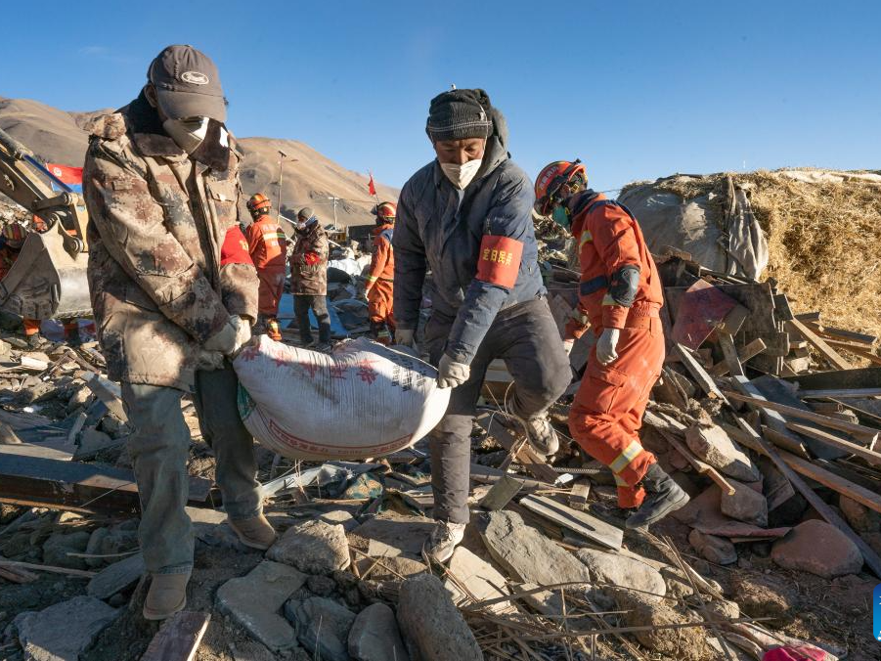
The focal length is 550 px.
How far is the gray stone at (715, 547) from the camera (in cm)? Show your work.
Opposite edges: (688, 540), (737, 557)
Actual size ≈ 33.7 cm
Apparent size = sqrt((737 - 688)^2 + (557 - 540)^2) = 52 px
Distance from the camera = focal length * actual size / apparent size = 550 * 33.7 / 52 = 356.4 cm
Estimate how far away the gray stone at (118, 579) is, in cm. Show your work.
Opposite edges: (87, 594), (143, 562)
Actual size ≈ 27.1 cm
Apparent size = sqrt((143 - 87)^2 + (594 - 562)^2) = 64 px
Distance from the camera = focal length * actual size / apparent size = 550 * 27.1 / 64 = 232.9 cm
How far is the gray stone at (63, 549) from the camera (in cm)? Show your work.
Opposite edges: (42, 546), (87, 546)
Actual size ≈ 21.4 cm
Apparent size = 87 - 42 = 45 px
Distance from the camera = focal length * actual size / apparent size = 550 * 21.4 / 45 = 261.6 cm
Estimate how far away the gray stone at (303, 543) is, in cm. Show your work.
Opposite edges: (266, 554), (350, 555)
Actual size ≈ 35.9 cm
Apparent size = sqrt((350 - 266)^2 + (555 - 554)^2) = 84 px
Distance from the camera = focal length * actual size / apparent size = 550 * 35.9 / 84 = 235.1 cm
